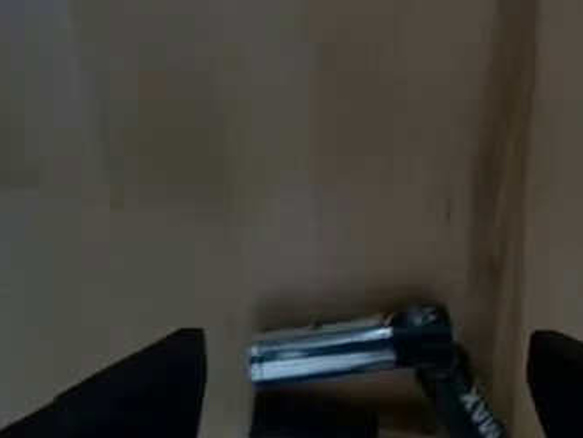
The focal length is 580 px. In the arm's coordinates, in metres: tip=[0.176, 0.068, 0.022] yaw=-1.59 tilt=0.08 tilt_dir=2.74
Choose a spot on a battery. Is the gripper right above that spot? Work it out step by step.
Battery: at (318, 351)
Spot straight below the gripper: (361, 278)
Offset right in the picture ≈ -0.010 m
Offset up in the picture ≈ -0.013 m
Picture right, in the arm's axes = (cos(yaw), sin(yaw)) = (cos(-1.59), sin(-1.59)) = (-0.019, -1.000)
Picture up, in the arm's axes = (-sin(yaw), cos(yaw)) = (1.000, -0.019)
Move = offset right × picture right + offset up × picture up = -0.010 × (-0.019, -1.000) + (-0.013) × (1.000, -0.019) = (-0.013, 0.010) m
Target = tip + move = (0.176, 0.068) + (-0.013, 0.010) = (0.163, 0.078) m
Length of the move = √((-0.013)² + 0.010²) = 0.016 m
Lined up (within 0.02 m)? 0.016 < 0.02, so yes
